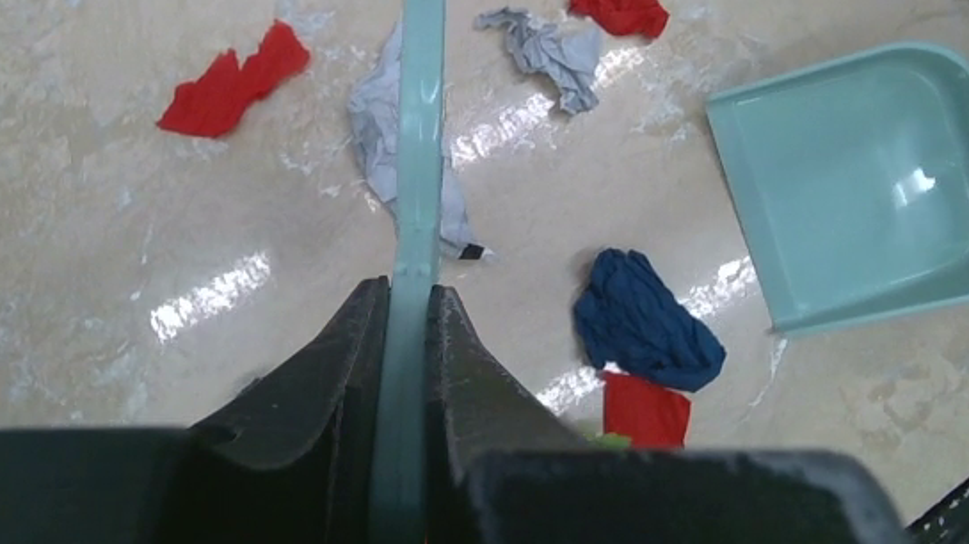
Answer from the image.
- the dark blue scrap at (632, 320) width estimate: 5.5 centimeters
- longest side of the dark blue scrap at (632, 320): 7.7 centimeters
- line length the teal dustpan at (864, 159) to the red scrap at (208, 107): 37.1 centimeters
